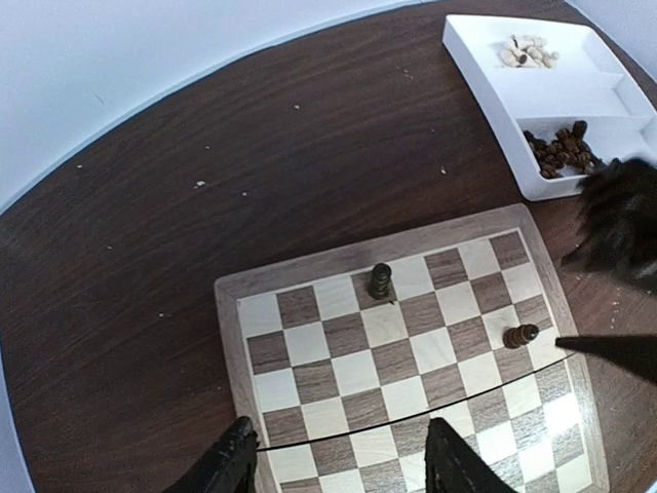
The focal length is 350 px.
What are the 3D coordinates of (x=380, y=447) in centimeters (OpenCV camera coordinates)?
(3.1, 14.0, 22.8)

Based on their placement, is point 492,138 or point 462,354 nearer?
point 462,354

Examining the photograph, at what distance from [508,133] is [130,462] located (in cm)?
49.9

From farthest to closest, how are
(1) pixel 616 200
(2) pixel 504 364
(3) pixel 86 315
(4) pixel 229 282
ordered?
(3) pixel 86 315 > (4) pixel 229 282 > (2) pixel 504 364 > (1) pixel 616 200

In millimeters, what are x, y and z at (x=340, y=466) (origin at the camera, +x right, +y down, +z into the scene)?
(2, 155, 224)

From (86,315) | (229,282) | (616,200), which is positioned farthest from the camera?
(86,315)

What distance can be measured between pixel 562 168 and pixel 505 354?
8.64 inches

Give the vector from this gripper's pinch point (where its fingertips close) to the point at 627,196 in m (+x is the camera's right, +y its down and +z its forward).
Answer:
(0.076, -0.069, -0.024)

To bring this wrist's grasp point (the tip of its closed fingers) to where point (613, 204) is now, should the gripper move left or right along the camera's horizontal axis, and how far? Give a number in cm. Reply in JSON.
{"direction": "right", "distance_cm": 7.6}

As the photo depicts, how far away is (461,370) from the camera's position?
24.2 centimetres

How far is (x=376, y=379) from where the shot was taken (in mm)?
245

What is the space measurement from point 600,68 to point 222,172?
573mm

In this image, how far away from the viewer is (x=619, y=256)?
71 millimetres

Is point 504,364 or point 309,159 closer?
point 504,364

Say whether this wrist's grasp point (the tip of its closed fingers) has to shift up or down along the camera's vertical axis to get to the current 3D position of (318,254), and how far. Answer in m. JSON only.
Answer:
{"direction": "up", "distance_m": 0.055}

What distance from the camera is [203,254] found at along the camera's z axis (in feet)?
1.034

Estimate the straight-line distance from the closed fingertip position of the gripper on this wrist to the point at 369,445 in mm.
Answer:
162

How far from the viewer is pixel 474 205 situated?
1.033 ft

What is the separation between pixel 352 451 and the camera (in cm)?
22.7

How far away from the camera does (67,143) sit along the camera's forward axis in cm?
38.6

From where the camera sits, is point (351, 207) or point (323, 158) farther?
point (323, 158)

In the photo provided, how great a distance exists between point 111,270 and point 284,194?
206 millimetres

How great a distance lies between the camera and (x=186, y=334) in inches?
11.42

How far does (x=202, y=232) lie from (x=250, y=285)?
0.091 m

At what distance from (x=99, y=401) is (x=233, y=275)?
7.92 inches

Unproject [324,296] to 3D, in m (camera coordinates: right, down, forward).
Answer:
(-0.010, 0.031, 0.269)

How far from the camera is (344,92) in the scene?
37.3cm
